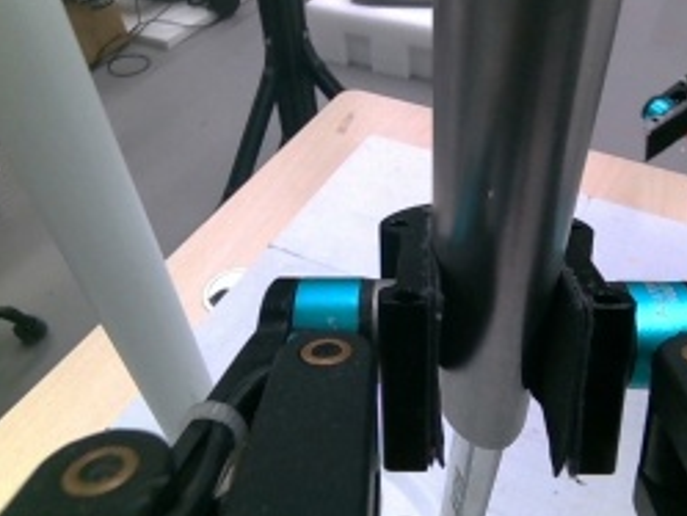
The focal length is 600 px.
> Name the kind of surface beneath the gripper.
A light wooden table partly covered with white sheets
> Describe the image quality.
Bright, slightly soft and grainy
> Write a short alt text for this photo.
A black robotic gripper holds a shiny metal cylinder above a table.
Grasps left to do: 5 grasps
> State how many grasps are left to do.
5 grasps
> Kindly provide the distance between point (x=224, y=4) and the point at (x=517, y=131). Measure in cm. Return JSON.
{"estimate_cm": 246.6}
